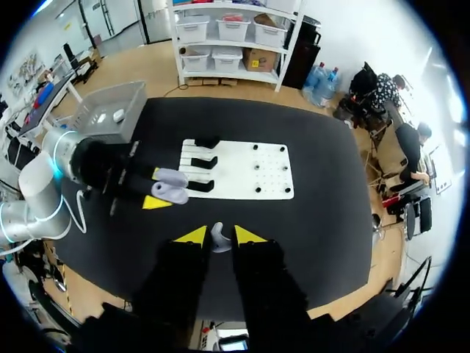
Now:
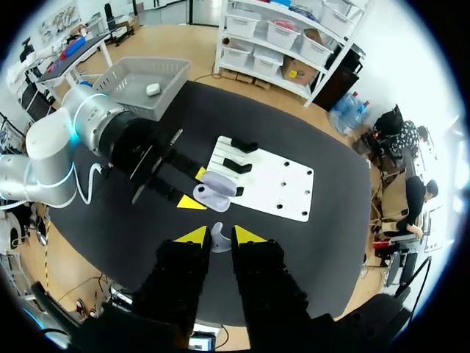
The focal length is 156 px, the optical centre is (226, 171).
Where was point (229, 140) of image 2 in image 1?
[192, 141]
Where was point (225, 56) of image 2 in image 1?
[186, 65]
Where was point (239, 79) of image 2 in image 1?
[205, 83]
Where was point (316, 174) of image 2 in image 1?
[291, 149]
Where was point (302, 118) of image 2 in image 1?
[272, 102]
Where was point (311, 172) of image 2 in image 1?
[284, 148]
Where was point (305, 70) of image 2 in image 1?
[265, 56]
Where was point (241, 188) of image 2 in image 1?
[212, 181]
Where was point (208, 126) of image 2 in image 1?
[174, 134]
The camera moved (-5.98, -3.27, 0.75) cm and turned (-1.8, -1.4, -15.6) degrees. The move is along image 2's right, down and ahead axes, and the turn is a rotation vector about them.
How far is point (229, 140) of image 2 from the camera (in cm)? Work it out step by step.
Match in image 1: (192, 141)
Lens distortion: small
With the camera's turn undone = (192, 141) rotated by (1.8, 1.4, 15.6) degrees = (206, 129)
Shift in x = 206 - 229 = -23 px
Pixels from centre = 206 - 226 = -20 px
Depth = (focal length * move right - pixels from centre * move ahead) / shift = (156 * (-5.98) - (-20) * 0.75) / (-23) = (-932.88 - (-15)) / (-23) = -917.88 / (-23) = 39.9 cm
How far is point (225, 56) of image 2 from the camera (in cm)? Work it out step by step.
Match in image 1: (186, 65)
Lens distortion: too large to triangulate
Depth by eye ≈ 133.2 cm
